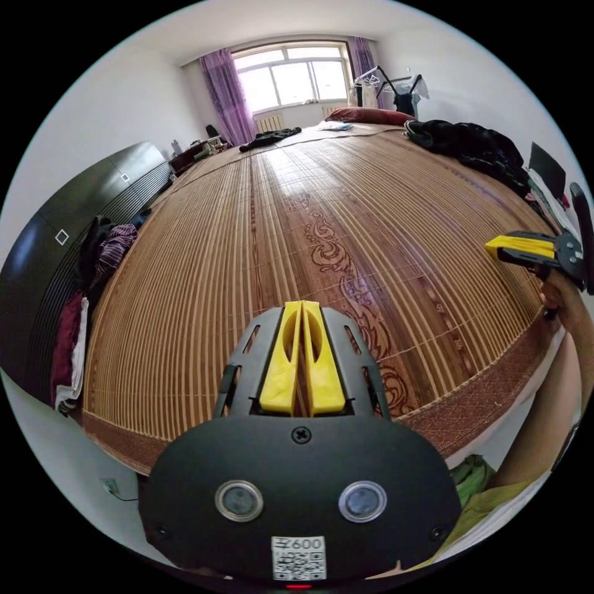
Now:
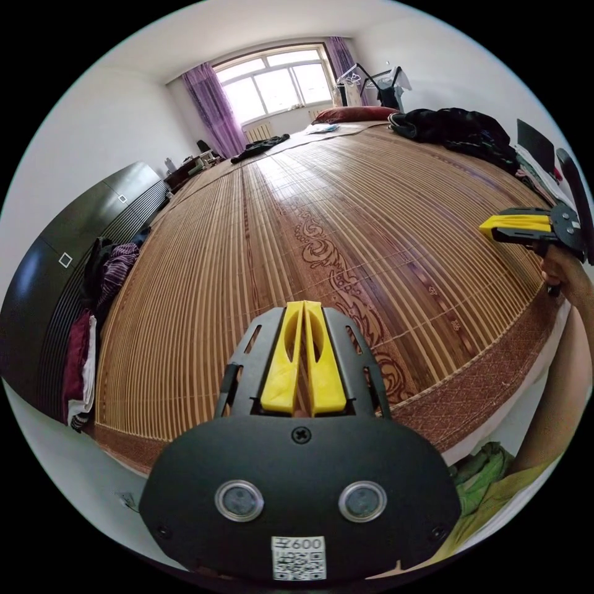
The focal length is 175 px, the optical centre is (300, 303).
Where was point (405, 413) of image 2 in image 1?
[405, 426]
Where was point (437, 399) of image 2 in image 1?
[435, 414]
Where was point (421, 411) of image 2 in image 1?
[419, 425]
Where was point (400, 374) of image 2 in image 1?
[403, 389]
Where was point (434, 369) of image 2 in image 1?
[435, 385]
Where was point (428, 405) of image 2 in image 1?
[427, 420]
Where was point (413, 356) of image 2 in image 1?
[416, 371]
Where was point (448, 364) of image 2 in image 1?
[448, 381]
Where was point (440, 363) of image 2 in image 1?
[442, 380]
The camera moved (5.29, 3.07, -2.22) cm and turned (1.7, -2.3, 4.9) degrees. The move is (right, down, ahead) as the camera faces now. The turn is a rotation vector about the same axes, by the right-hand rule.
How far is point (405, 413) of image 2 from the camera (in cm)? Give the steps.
Same point in image 1: (405, 426)
Lens distortion: too large to triangulate
Depth ≈ 36.2 cm
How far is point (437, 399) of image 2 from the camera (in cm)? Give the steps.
Same point in image 1: (435, 414)
Lens distortion: too large to triangulate
Depth ≈ 34.8 cm
